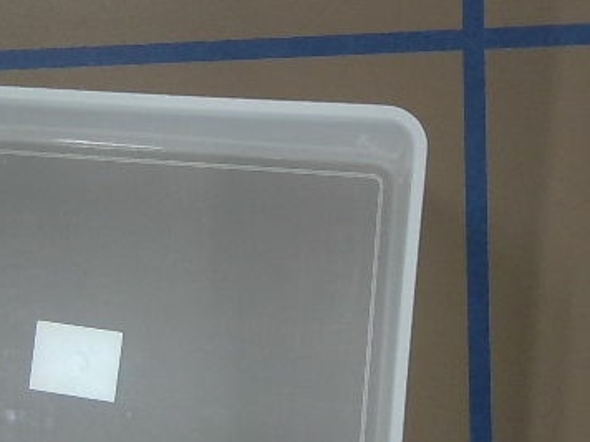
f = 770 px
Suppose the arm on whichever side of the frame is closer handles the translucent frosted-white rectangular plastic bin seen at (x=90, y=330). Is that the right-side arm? no
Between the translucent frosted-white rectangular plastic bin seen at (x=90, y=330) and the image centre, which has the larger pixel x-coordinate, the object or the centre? the centre
